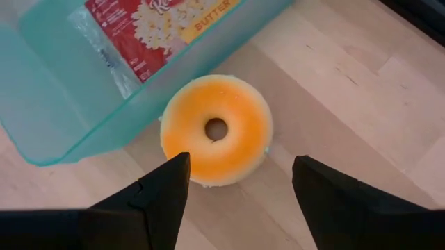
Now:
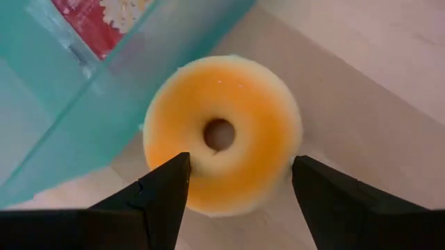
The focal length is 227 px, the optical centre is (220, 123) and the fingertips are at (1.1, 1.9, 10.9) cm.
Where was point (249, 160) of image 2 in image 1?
[236, 148]
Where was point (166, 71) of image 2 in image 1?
[183, 81]
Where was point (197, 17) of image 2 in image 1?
[213, 48]
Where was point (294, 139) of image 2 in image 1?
[268, 135]
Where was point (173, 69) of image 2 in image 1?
[188, 80]
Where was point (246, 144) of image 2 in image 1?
[235, 137]
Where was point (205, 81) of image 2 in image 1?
[211, 91]
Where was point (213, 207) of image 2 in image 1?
[208, 179]
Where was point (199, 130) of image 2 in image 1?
[202, 125]
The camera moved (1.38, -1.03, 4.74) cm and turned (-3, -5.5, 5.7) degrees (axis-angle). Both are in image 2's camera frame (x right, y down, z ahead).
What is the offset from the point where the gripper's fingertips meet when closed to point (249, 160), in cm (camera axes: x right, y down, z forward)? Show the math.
In image 1: (236, 148)
Lens distortion: small
With the camera's turn undone = (236, 148) rotated by (3, 5.5, -5.7) degrees = (260, 133)
Shift in y = 133 − 160 = -27 px
Pixels from centre = 133 − 123 = 10 px
Depth = (focal length × move down − pixels from centre × move ahead) / shift = (227 × (-1.03) − 10 × 4.74) / (-27) = (-233.81 − 47.4) / (-27) = -281.21 / (-27) = 10.4 cm
Right of the camera = (x − centre x) × depth / focal length = (249 − 220) × 10.4 / 227 = 1.3 cm
Down from the camera = (y − centre y) × depth / focal length = (160 − 123) × 10.4 / 227 = 1.7 cm
Offset = (right, down, depth) − fingertips = (1.3, 1.7, 10.4) − (1.1, 1.9, 10.9) = (0.2, -0.2, -0.5) cm
Would closing now pinch that exact spot? yes
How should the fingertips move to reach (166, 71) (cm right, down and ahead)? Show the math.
In image 1: (183, 81)
Lens distortion: small
With the camera's turn undone = (183, 81) rotated by (3, 5.5, -5.7) degrees = (200, 72)
Shift in x = 200 − 166 = 34 px
Pixels from centre = 200 − 220 = -20 px
Depth = (focal length × move right − pixels from centre × move ahead) / shift = (227 × 1.38 − (-20) × 4.74) / 34 = (313.26 − (-94.8)) / 34 = 408.06 / 34 = 12.0 cm
Right of the camera = (x − centre x) × depth / focal length = (166 − 220) × 12.0 / 227 = -2.9 cm
Down from the camera = (y − centre y) × depth / focal length = (71 − 123) × 12.0 / 227 = -2.7 cm
Offset = (right, down, depth) − fingertips = (-2.9, -2.7, 12.0) − (1.1, 1.9, 10.9) = (-4.0, -4.6, 1.1) cm
Would closing now pinch that exact spot? no
